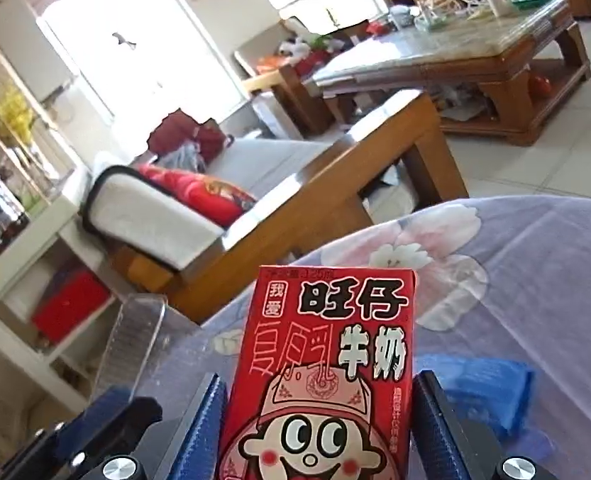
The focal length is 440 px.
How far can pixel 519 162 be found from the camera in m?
1.628

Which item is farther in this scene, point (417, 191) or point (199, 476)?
point (417, 191)

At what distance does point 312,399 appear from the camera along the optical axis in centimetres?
10.8

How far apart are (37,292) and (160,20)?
2.740 metres

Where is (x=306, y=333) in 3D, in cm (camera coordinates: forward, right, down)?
(12.0, 0.3, 2.6)

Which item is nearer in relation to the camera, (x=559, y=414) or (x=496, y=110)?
(x=559, y=414)

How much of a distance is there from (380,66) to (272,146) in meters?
0.698

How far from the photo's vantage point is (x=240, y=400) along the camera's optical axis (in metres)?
0.112

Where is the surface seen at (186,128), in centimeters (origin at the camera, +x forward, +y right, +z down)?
(268.0, -69.3, -71.3)

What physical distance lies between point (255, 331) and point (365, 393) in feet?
0.121

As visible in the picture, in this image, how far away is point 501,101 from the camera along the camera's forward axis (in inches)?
64.77

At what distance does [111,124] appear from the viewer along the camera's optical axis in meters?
3.170

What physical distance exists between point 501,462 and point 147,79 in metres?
3.650

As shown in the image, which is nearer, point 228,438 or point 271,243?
point 228,438

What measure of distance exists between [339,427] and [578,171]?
1674 millimetres

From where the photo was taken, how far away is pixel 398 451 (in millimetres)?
96

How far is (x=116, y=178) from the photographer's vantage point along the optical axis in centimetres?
92.3

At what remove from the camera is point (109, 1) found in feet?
9.608

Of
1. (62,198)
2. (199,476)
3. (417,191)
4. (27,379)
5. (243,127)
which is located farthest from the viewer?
(243,127)

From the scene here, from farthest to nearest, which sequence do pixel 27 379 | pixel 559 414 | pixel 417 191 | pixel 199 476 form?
pixel 27 379 → pixel 417 191 → pixel 559 414 → pixel 199 476

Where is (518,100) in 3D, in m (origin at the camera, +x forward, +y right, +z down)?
(1.590, 0.908, -0.597)

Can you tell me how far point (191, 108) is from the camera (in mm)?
3456

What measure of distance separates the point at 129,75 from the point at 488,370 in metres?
3.552
